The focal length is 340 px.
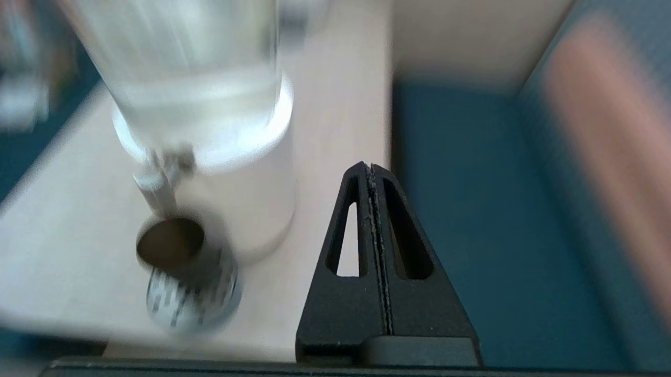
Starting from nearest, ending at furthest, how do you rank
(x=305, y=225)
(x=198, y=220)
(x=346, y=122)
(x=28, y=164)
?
(x=198, y=220) → (x=305, y=225) → (x=346, y=122) → (x=28, y=164)

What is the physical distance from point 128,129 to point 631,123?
3.743 ft

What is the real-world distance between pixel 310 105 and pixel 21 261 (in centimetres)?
60.5

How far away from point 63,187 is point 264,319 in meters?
0.471

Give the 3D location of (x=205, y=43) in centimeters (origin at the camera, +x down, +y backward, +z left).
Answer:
(-12.2, -27.6, 10.8)

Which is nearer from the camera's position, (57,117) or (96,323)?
(96,323)

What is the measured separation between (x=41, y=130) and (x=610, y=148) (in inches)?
70.38

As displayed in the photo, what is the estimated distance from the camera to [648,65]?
85.0cm

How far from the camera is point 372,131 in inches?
29.64

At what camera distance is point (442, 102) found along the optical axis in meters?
1.323

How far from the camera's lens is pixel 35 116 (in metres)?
1.154

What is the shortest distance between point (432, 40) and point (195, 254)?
1304 millimetres

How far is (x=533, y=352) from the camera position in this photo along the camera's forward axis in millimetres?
774

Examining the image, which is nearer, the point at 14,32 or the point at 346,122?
the point at 346,122

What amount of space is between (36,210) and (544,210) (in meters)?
1.260

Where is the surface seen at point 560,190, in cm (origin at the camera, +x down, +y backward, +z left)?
(0.2, -107.9, -73.2)

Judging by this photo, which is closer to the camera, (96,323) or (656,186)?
(96,323)

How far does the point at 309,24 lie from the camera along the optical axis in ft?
3.268

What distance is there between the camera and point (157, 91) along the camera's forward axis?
29.9 cm

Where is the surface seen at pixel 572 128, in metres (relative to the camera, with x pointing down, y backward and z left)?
(-0.208, -1.103, -0.790)

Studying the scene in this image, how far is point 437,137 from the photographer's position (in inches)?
47.31

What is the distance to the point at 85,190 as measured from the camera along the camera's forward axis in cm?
62.1

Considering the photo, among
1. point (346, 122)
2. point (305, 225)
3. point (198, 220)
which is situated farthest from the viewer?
point (346, 122)
